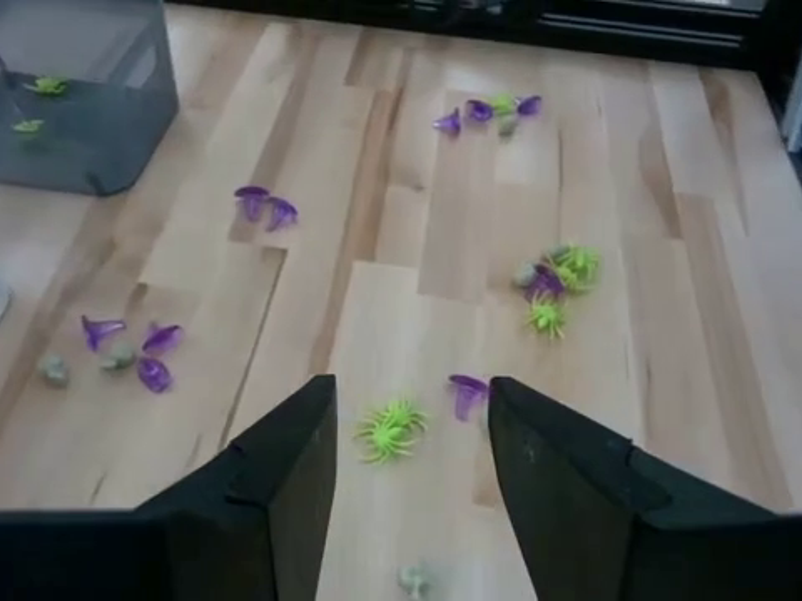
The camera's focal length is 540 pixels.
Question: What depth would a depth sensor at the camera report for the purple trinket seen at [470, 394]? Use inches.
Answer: 12

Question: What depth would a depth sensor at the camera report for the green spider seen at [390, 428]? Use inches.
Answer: 11

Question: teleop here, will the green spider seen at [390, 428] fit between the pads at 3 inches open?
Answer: Yes

